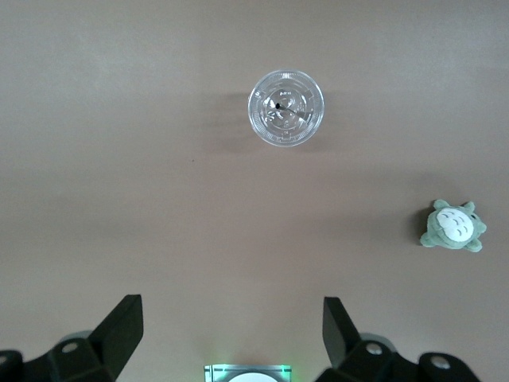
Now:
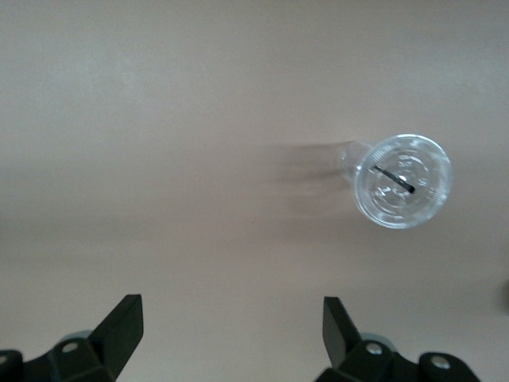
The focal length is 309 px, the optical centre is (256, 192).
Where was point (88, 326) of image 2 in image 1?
[61, 252]
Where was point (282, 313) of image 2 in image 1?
[222, 241]
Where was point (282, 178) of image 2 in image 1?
[215, 122]
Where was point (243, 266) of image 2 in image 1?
[187, 199]
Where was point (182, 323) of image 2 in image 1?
[139, 249]
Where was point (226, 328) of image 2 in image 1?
[176, 254]
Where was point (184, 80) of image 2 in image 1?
[131, 39]
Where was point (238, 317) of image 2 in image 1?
[185, 245]
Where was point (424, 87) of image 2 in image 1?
[329, 43]
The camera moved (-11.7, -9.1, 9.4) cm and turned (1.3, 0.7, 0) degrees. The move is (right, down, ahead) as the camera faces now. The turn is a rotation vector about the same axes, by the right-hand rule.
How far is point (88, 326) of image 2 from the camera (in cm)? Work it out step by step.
In image 1: (61, 252)
Lens distortion: small
Without the rotation = (61, 252) rotated by (-1.3, -0.7, 0) degrees = (55, 260)
Disparity in y = 260 - 326 = -66 px
Pixels from centre = 260 - 192 = 68 px
Depth = (focal length * move down - pixels from centre * move ahead) / disparity = (309 * (-9.1) - 68 * 9.4) / (-66) = (-2811.9 - 639.2) / (-66) = -3451.1 / (-66) = 52.3 cm
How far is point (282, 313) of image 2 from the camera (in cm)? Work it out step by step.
In image 1: (222, 241)
Lens distortion: small
Without the rotation = (222, 241) rotated by (-1.3, -0.7, 0) degrees = (218, 248)
Disparity in y = 248 - 313 = -65 px
Pixels from centre = 248 - 192 = 56 px
Depth = (focal length * move down - pixels from centre * move ahead) / disparity = (309 * (-9.1) - 56 * 9.4) / (-65) = (-2811.9 - 526.4) / (-65) = -3338.3 / (-65) = 51.4 cm
